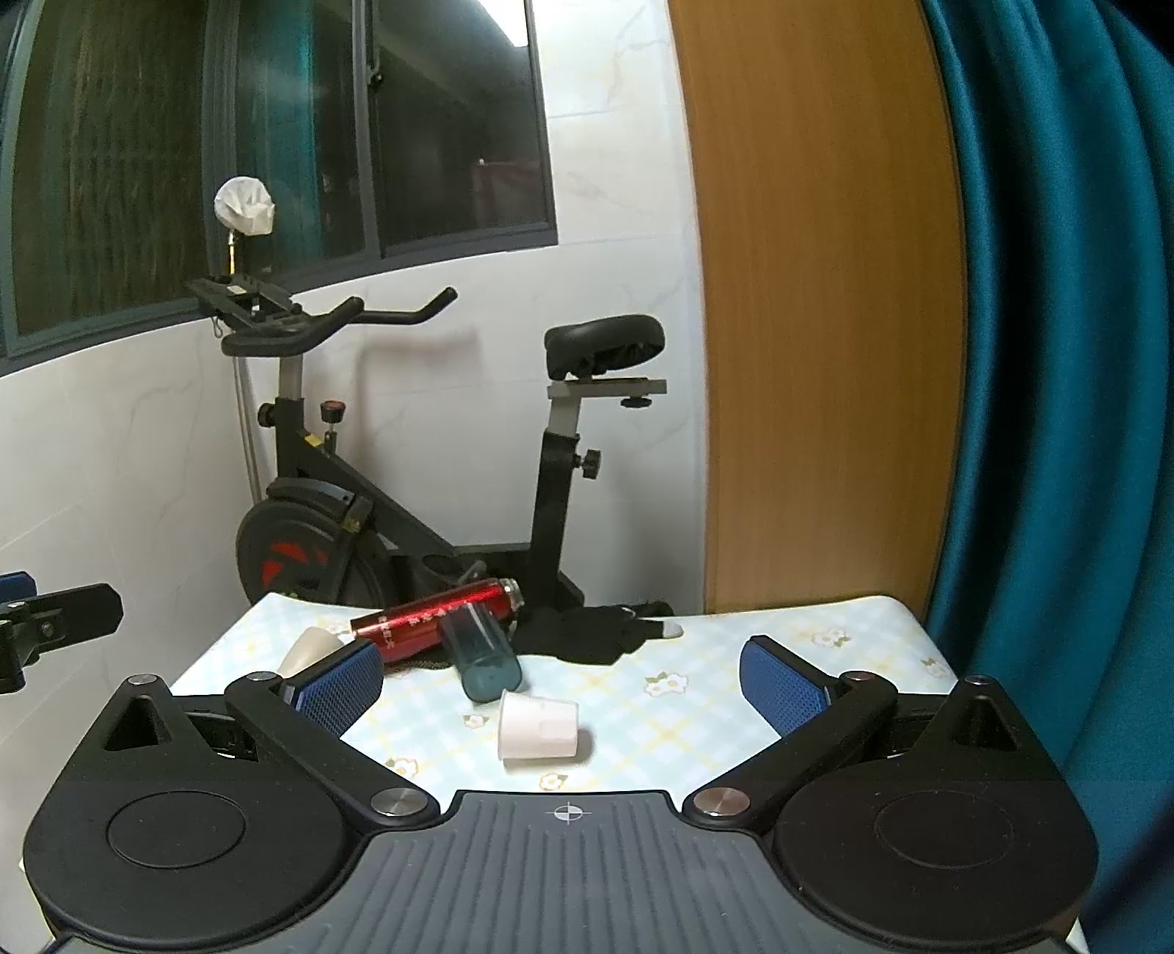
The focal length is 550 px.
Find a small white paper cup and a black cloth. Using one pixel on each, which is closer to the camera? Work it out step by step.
Small white paper cup: pixel (539, 727), depth ≈ 42.6 cm
Black cloth: pixel (595, 632), depth ≈ 60.9 cm
Depths: 42.6 < 60.9
Answer: small white paper cup
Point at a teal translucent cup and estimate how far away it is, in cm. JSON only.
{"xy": [483, 657], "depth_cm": 50.5}
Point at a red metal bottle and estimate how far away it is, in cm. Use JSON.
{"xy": [434, 618], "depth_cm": 57.8}
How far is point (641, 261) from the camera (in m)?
1.058
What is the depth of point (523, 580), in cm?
104.7
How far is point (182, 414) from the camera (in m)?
1.061
